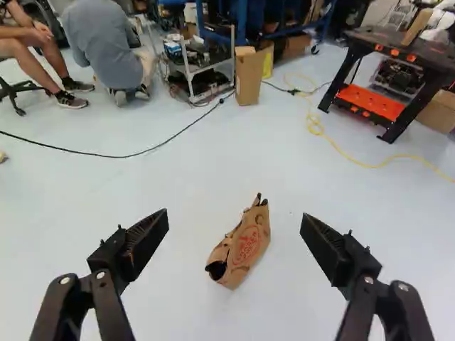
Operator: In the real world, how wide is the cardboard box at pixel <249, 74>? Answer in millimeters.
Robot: 231 mm
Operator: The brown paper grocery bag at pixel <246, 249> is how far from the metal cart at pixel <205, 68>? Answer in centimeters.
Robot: 150.0 cm
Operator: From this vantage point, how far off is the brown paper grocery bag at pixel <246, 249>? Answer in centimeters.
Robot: 73.9 cm
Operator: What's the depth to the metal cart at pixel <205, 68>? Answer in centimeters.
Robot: 148.0 cm
